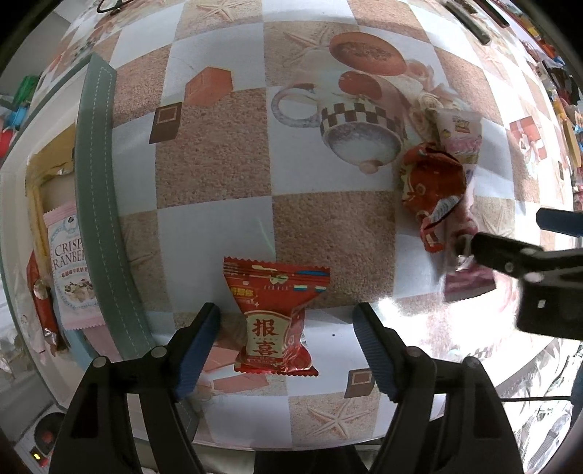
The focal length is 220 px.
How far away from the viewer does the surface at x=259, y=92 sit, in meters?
0.099 m
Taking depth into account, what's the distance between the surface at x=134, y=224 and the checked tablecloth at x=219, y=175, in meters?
0.060 m
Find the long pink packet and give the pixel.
x=461, y=142
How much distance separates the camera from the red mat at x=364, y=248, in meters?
The camera can't see the red mat from here.
